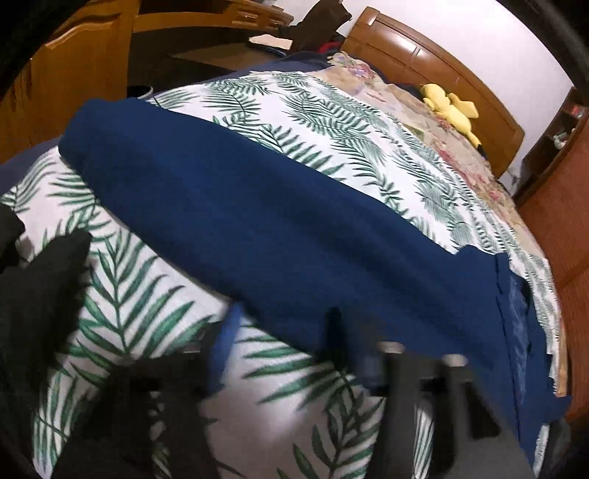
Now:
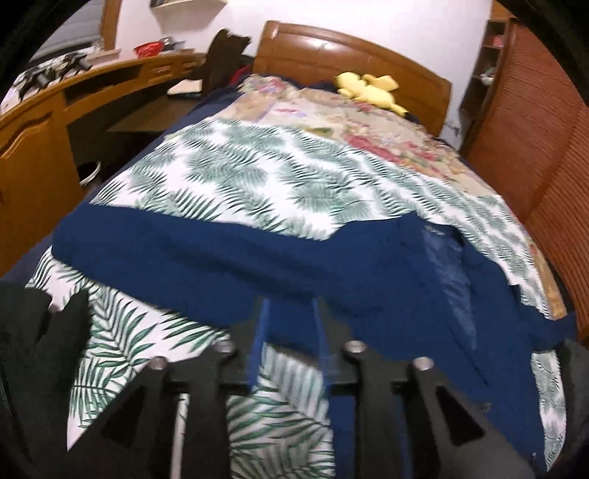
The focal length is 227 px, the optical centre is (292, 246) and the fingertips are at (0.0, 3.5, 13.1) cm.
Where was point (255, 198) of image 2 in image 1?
[379, 176]
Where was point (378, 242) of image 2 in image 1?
[484, 276]
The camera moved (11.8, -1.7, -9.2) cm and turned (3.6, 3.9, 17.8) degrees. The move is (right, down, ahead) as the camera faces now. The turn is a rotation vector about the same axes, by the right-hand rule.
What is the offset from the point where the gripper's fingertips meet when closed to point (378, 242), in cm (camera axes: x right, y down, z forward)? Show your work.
In image 1: (484, 276)
Lens distortion: too large to triangulate
Depth by eye ~ 32.3 cm
Right of the camera ~ 12.9 cm
Down from the camera ~ -0.6 cm
Offset = (right, down, depth) - fingertips = (12.9, -0.6, 32.3) - (0.0, 3.5, 13.1) = (12.9, -4.1, 19.2) cm
Between the fingers? no
